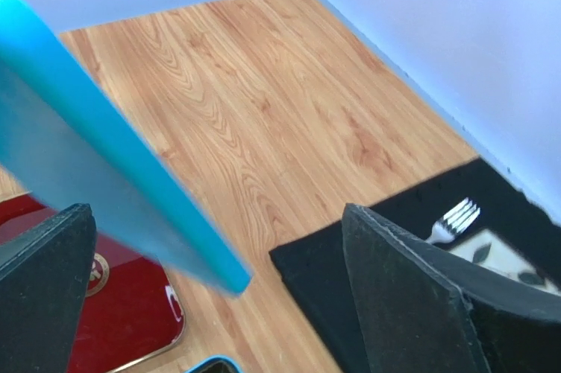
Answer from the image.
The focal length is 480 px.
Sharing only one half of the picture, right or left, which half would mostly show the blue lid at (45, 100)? left
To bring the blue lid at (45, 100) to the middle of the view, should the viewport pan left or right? left
